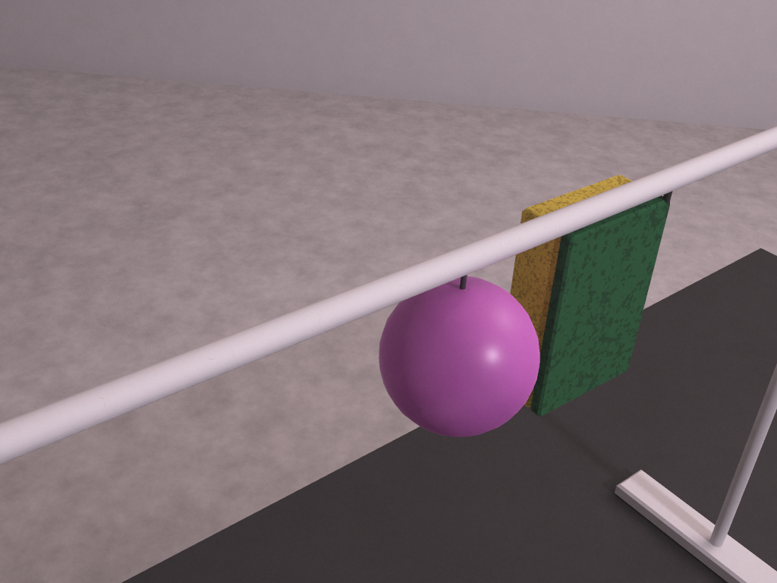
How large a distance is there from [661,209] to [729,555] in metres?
0.38

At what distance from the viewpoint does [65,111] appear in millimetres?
2737

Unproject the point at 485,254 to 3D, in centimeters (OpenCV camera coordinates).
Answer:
(3.2, -1.2, 28.5)

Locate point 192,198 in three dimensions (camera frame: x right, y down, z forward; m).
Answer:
(-0.521, -0.247, 2.309)

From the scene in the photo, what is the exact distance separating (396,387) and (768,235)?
2241 millimetres

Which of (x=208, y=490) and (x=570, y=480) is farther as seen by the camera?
(x=208, y=490)

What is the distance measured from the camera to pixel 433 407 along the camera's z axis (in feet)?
0.94

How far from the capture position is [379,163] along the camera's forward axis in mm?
2538

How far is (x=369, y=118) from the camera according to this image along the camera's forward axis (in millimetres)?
2813

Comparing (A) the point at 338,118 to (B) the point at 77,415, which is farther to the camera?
(A) the point at 338,118

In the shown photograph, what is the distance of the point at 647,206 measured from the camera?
344 millimetres

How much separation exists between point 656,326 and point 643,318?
17 mm

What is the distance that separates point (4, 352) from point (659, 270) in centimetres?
149.0

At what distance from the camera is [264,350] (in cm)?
24.1

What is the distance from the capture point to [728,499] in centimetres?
60.4

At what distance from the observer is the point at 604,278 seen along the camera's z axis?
0.35m

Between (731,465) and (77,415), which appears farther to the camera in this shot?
(731,465)
